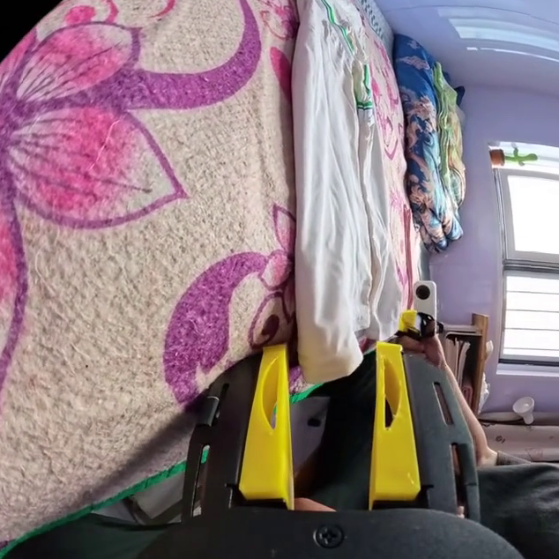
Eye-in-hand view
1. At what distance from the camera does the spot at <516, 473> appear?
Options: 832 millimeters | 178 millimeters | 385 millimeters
178 millimeters
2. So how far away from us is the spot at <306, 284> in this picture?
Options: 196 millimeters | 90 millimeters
196 millimeters
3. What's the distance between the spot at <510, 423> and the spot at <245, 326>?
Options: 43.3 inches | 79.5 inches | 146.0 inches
79.5 inches
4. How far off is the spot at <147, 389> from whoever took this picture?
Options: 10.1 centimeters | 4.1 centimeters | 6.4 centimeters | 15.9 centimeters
10.1 centimeters
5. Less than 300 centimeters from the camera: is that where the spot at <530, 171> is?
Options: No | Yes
Yes
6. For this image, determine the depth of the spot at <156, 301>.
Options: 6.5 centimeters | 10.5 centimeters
10.5 centimeters
